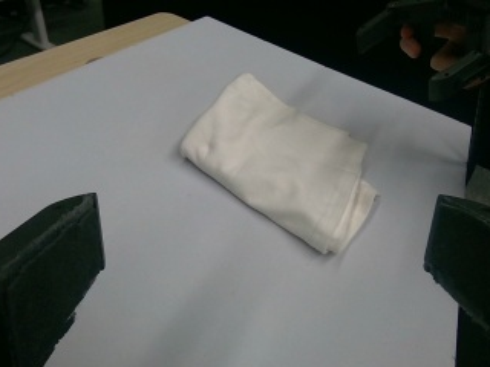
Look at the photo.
Edge to edge, how wide is the cloth seen at (282, 158)? Tell me briefly.
=> Best guess: 7.5in.
Find the depth of the cloth seen at (282, 158). Tell me briefly.
=> About 13.6in.
